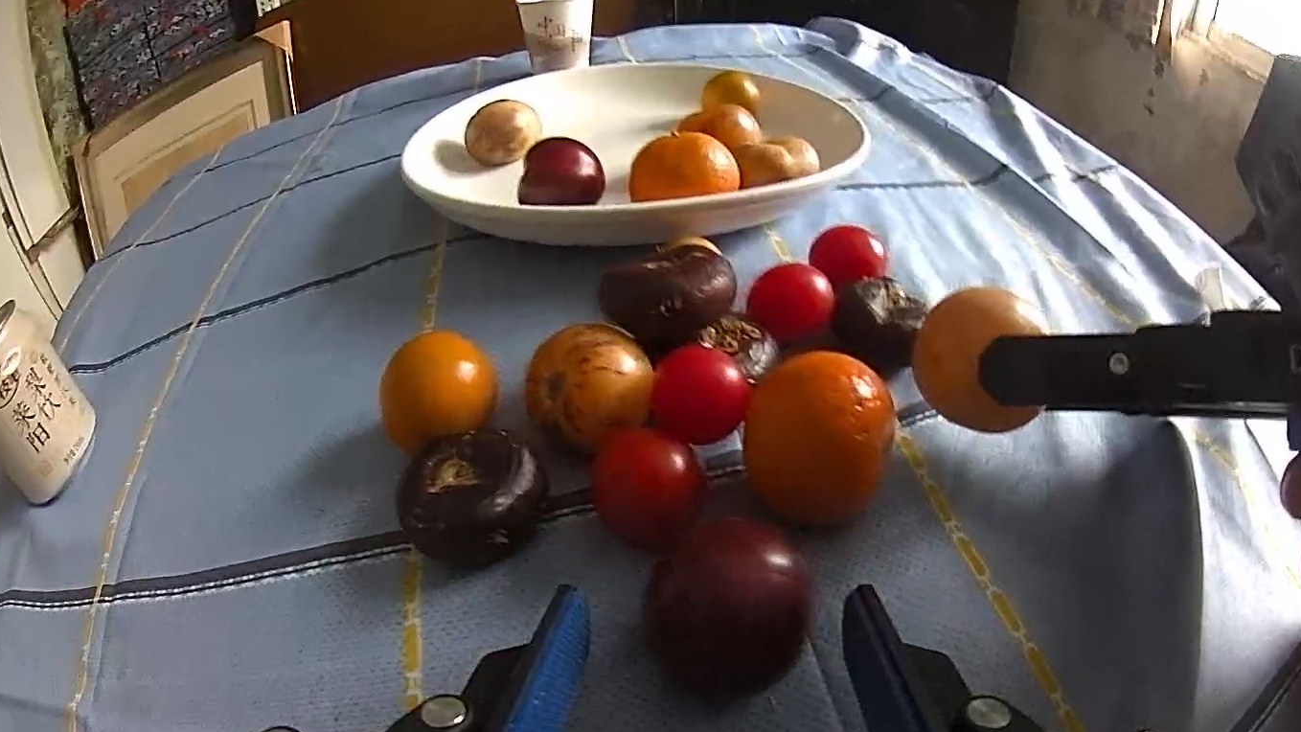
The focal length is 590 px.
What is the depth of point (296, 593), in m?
0.143
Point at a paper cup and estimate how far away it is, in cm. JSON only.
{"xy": [556, 30], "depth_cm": 41.2}
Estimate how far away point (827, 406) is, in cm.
14.3
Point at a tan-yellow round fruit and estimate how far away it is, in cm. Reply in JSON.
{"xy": [963, 355], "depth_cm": 15.4}
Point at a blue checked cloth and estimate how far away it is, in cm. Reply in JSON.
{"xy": [244, 360], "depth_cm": 20.8}
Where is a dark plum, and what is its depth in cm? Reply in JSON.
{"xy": [728, 605], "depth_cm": 11.2}
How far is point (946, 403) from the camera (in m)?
0.163
